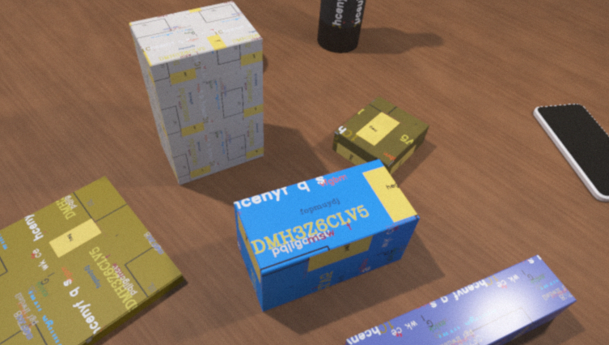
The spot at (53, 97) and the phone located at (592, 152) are 63.8 centimetres apart.
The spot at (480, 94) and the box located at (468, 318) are 33.7 centimetres apart.
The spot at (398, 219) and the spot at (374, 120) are 16.3 centimetres apart.
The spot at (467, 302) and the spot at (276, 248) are 16.0 centimetres apart.
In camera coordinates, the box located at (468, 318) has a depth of 34.8 centimetres.
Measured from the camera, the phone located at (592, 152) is 51.6 centimetres away.
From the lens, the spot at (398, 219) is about 36.4 centimetres away.
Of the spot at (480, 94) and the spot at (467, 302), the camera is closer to the spot at (467, 302).
